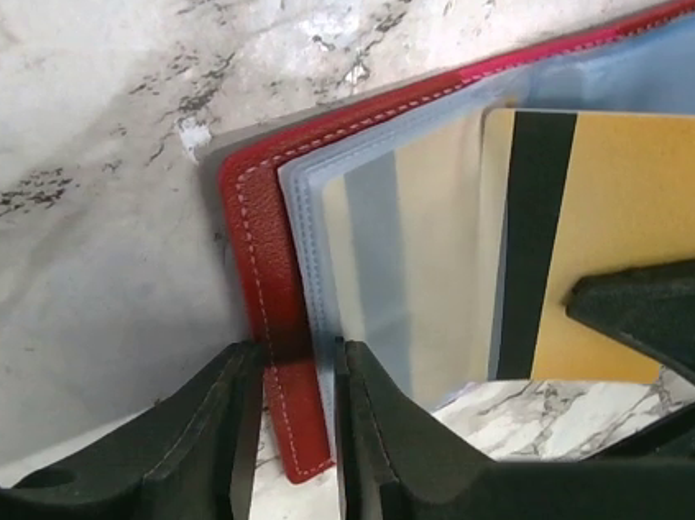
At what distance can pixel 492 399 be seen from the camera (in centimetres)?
21.8

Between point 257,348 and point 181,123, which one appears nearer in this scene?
point 181,123

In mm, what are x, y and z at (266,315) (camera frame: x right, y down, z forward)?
(-18, 12, 142)

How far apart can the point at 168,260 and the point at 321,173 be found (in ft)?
0.116

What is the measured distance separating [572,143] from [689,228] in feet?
0.120

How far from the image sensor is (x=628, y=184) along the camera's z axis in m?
0.148

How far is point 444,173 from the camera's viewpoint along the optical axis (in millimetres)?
146

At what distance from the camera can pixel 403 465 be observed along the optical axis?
0.077 metres

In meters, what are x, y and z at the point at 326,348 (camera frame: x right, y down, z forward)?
(-0.005, 0.021, 0.151)

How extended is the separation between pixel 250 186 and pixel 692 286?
0.105 metres

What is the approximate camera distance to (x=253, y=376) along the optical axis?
14.2cm

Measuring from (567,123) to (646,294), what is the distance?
0.048 metres

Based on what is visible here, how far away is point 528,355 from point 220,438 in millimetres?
111

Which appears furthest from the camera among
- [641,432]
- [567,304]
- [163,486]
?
[641,432]

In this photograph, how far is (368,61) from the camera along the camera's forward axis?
5.11 inches

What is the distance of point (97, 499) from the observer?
54 millimetres

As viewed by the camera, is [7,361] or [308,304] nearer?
[7,361]

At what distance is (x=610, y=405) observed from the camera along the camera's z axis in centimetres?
26.8

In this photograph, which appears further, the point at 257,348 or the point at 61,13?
the point at 257,348

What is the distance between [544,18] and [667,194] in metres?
0.049

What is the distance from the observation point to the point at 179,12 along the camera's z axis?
0.349 feet

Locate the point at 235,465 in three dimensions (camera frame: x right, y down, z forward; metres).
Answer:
(-0.021, 0.038, 0.118)

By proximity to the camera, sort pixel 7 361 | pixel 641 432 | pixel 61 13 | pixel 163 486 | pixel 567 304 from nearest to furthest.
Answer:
1. pixel 163 486
2. pixel 61 13
3. pixel 7 361
4. pixel 567 304
5. pixel 641 432
